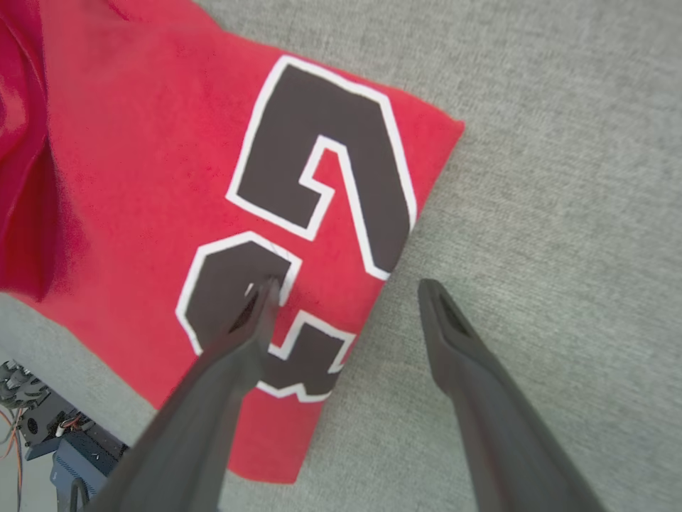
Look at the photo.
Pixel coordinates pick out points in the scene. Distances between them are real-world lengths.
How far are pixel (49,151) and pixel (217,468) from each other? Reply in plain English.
About 14.3 centimeters, straight-line.

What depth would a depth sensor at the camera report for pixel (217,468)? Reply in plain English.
I'd say 6.5 centimeters.

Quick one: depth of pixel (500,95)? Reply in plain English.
Roughly 10.6 centimeters from the viewpoint.

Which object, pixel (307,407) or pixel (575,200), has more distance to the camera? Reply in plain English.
Pixel (307,407) is deeper.

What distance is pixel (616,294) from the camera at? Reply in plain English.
10.3 centimeters, roughly.

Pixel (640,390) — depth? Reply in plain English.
The camera is 10.4 centimeters from pixel (640,390).

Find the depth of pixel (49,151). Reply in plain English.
Somewhere near 13.4 centimeters.

